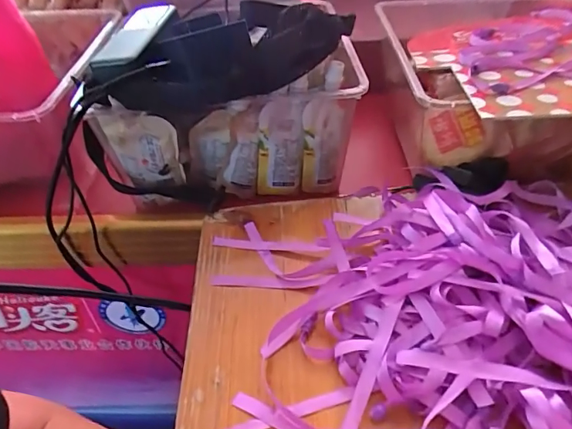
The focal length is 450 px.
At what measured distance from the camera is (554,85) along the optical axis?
0.41 metres

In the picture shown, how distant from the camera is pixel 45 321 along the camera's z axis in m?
0.64

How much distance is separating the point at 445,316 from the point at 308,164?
0.25m

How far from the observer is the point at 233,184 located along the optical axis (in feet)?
1.74

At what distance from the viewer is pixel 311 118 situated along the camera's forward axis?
1.523 feet

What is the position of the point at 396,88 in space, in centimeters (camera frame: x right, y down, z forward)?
(15.6, -17.8, 63.5)

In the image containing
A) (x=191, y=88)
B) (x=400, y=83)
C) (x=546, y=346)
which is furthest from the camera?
(x=400, y=83)

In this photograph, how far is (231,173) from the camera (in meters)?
0.52

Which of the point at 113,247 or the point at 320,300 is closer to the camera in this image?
the point at 320,300

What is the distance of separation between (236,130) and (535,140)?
12.10 inches

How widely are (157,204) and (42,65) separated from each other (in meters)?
0.21

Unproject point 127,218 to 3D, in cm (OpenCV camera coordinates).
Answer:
(-17.8, 0.5, 50.6)

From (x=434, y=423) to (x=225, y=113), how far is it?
339mm

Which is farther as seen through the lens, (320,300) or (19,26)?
(19,26)

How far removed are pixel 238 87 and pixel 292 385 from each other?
0.898 feet

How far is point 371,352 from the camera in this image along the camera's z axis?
308 millimetres

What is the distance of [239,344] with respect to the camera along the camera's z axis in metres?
0.35

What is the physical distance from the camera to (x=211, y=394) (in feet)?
1.06

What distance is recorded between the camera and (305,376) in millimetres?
324

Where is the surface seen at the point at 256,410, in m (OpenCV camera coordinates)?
(-0.020, 0.133, 0.306)

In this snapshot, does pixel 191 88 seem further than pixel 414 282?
Yes

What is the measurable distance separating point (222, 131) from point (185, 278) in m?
0.18

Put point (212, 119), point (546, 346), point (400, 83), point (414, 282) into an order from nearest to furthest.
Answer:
1. point (546, 346)
2. point (414, 282)
3. point (212, 119)
4. point (400, 83)
